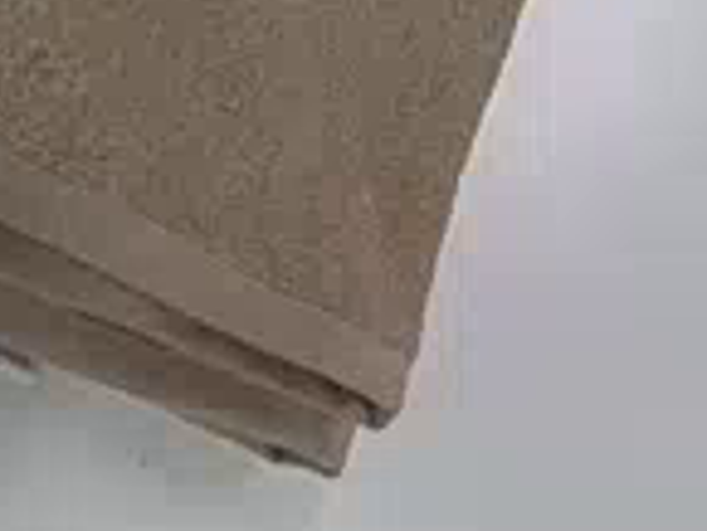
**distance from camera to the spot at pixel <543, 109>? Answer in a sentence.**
Seen from the camera, the spot at pixel <543, 109> lies at a depth of 38.8 cm.

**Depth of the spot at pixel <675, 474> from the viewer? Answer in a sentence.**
The spot at pixel <675, 474> lies at roughly 42.2 cm from the camera.

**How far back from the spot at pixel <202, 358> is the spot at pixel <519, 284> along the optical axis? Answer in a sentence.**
The additional distance from the camera to the spot at pixel <519, 284>, beyond the spot at pixel <202, 358>, is 12.5 cm.

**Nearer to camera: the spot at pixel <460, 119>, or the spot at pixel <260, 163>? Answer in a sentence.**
Of the spot at pixel <460, 119> and the spot at pixel <260, 163>, the camera is closer to the spot at pixel <260, 163>.

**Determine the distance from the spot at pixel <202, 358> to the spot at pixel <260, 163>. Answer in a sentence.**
The Euclidean distance from the spot at pixel <202, 358> to the spot at pixel <260, 163> measures 5.2 cm.

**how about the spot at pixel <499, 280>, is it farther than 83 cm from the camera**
no

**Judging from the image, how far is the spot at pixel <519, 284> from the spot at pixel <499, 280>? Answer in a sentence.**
The actual distance between the spot at pixel <519, 284> and the spot at pixel <499, 280> is close to 0.9 cm.

